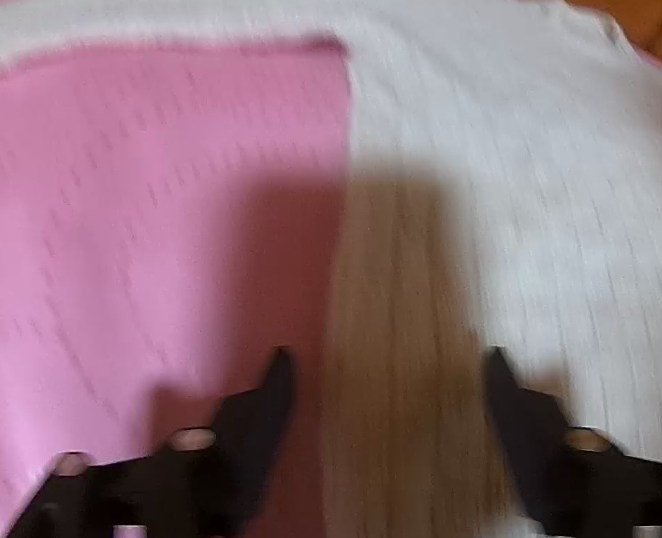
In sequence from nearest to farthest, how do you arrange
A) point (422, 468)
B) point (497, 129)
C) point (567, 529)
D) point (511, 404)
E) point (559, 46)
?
point (567, 529)
point (511, 404)
point (422, 468)
point (497, 129)
point (559, 46)

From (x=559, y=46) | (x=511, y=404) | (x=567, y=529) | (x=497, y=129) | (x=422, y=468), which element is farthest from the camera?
(x=559, y=46)

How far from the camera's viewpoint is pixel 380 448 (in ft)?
0.411

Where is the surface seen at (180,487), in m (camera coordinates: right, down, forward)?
(-0.028, 0.040, 0.068)

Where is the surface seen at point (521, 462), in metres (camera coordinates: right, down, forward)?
(0.040, 0.043, 0.081)

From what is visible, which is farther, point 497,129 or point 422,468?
point 497,129

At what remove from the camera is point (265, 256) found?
0.501 feet

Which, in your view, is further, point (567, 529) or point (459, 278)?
point (459, 278)

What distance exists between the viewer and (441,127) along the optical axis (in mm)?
192

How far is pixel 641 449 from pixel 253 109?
22.3cm

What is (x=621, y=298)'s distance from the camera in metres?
0.159

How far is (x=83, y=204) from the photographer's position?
0.151m

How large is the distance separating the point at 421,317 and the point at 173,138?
0.127 m

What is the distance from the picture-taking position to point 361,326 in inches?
5.67

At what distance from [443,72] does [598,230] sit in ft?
0.388

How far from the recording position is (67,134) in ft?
0.538

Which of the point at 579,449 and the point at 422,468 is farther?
the point at 422,468

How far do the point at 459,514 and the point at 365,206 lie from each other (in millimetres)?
117

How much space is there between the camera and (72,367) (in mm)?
122

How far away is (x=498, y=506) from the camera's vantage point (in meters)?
0.119

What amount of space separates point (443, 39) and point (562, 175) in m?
0.115

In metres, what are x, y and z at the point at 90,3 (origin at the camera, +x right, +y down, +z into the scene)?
(-0.160, -0.163, 0.205)

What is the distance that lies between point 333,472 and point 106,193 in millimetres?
132
